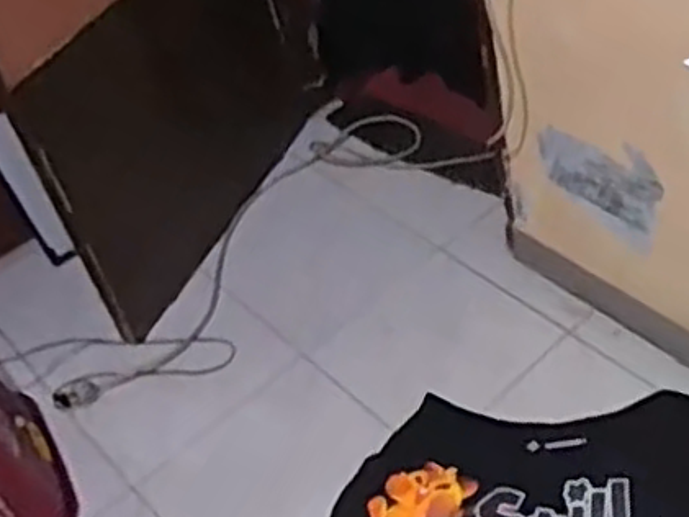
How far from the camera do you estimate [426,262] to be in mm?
2080

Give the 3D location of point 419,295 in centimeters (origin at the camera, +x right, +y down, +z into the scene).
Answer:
(16.9, 7.5, 202.4)

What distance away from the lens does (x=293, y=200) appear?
2.30m

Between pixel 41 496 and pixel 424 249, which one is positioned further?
pixel 424 249

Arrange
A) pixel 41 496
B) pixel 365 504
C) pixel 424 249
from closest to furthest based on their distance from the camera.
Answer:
1. pixel 365 504
2. pixel 41 496
3. pixel 424 249

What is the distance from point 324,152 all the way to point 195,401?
2.350ft

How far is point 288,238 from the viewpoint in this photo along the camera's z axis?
223.6cm

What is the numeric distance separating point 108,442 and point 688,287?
1090mm

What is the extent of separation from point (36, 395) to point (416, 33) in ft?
4.12

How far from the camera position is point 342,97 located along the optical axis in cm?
250.9

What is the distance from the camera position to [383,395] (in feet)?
6.07

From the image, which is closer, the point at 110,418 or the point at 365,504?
the point at 365,504

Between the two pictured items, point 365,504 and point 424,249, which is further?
point 424,249

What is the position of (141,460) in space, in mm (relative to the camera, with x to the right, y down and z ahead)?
(-342, 351, 1860)

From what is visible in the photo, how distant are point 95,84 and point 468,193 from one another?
2.708 ft

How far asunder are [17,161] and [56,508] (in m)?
0.69

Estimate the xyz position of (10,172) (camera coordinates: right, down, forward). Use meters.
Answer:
(-0.654, -0.187, 2.075)

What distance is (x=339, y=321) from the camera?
6.644ft

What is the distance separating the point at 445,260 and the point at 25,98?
905 mm

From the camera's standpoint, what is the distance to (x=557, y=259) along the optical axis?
193.0cm

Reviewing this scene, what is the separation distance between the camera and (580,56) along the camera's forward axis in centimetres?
155.2

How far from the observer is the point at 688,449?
0.85 metres

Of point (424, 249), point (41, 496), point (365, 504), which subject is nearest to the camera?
point (365, 504)
